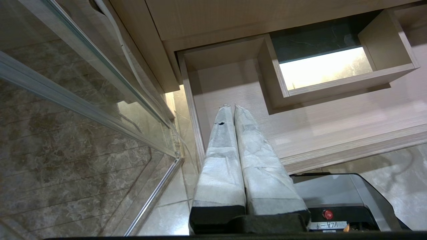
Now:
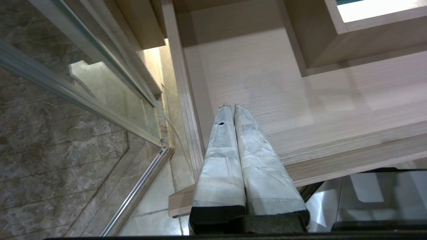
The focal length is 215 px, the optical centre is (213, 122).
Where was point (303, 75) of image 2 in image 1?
[269, 113]
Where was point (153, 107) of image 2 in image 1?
[169, 128]
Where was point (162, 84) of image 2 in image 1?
[174, 110]
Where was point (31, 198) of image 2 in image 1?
[83, 194]
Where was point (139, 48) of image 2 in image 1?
[163, 92]
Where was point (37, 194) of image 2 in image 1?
[87, 191]
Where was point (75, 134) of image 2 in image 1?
[112, 148]
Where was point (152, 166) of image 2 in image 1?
[170, 171]
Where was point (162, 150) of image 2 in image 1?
[177, 159]
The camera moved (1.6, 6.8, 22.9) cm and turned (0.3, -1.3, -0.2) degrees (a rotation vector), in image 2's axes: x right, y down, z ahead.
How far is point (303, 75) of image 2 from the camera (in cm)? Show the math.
Match in image 1: (269, 113)
Lens distortion: small
Corrected for the turn = (269, 113) rotated by (-0.3, 1.3, 0.2) degrees = (274, 114)
Shift in y = 114 - 75 = 39 px
Pixels from centre = 114 - 122 = -8 px
Depth = (focal length * move down - pixels from centre * move ahead) / shift = (215 * 6.8 - (-8) * 22.9) / 39 = (1462 - (-183.2)) / 39 = 1645.2 / 39 = 42.2 cm
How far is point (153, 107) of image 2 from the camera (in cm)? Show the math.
Match in image 1: (169, 128)
Lens distortion: small
Corrected for the turn = (169, 128) rotated by (-0.3, 1.3, 0.2) degrees = (174, 129)
Shift in y = 129 - 107 = 22 px
Pixels from centre = 129 - 122 = 7 px
Depth = (focal length * move down - pixels from centre * move ahead) / shift = (215 * 6.8 - 7 * 22.9) / 22 = (1462 - 160.3) / 22 = 1301.7 / 22 = 59.2 cm
